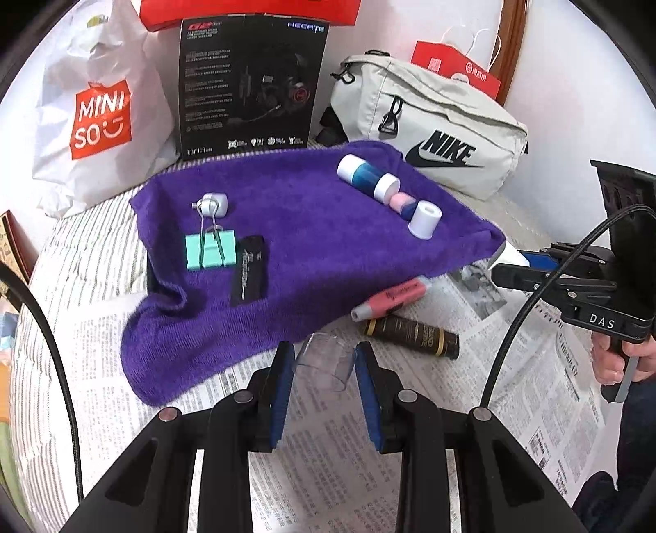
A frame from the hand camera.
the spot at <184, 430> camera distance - 64 mm
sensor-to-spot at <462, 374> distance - 164 mm
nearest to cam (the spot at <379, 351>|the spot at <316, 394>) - the spot at <316, 394>
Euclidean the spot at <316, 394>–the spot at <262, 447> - 84 mm
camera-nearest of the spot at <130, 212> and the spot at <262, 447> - the spot at <262, 447>
